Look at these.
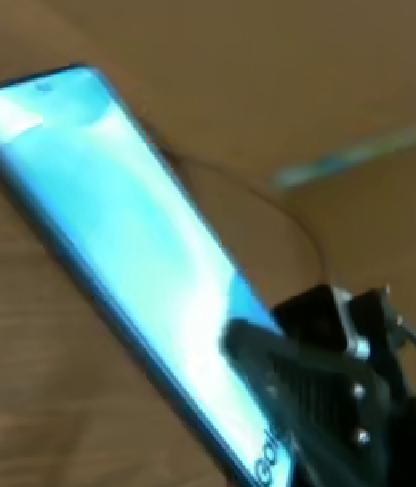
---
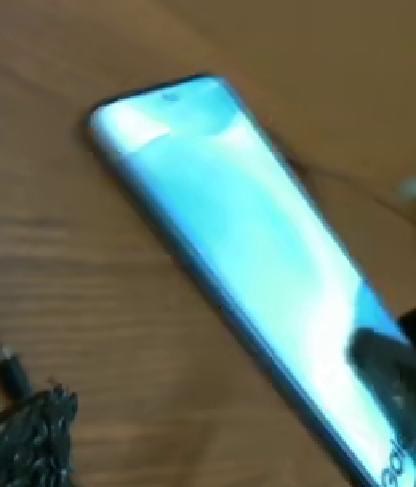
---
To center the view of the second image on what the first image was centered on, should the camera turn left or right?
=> right
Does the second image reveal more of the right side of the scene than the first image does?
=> no
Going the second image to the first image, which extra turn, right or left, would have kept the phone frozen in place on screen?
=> left
